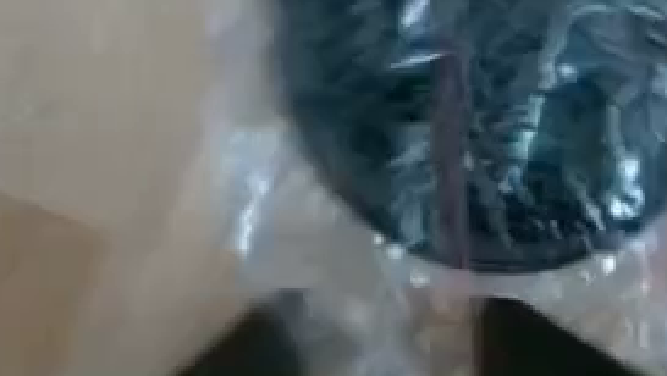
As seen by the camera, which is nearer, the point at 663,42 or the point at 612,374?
the point at 612,374

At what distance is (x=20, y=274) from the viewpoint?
100 mm

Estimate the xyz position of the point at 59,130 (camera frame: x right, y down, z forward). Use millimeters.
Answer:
(-35, -7, 101)

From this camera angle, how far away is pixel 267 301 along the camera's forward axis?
10.5 cm

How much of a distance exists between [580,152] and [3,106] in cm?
7.8

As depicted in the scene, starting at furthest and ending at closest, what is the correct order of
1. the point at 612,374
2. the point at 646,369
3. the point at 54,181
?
the point at 646,369, the point at 54,181, the point at 612,374

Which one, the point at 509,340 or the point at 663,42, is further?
the point at 663,42

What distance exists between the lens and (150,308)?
0.105 meters

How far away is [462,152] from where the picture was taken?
0.109 meters

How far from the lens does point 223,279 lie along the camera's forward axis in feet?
0.343

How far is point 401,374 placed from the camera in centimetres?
11.1

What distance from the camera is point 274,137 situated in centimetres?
10.4

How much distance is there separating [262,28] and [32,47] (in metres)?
0.029

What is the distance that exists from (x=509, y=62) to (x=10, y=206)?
0.069 metres

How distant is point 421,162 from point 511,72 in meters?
0.018

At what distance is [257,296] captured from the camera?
10.5 centimetres

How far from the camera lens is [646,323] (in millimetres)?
123

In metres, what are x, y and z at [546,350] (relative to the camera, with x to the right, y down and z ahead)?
(0.023, 0.017, 0.086)

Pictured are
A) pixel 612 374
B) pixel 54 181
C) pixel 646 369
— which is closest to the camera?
pixel 612 374

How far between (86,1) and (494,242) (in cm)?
6.4

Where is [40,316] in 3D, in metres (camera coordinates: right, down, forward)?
(-0.038, 0.017, 0.101)

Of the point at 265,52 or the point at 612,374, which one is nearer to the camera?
the point at 612,374
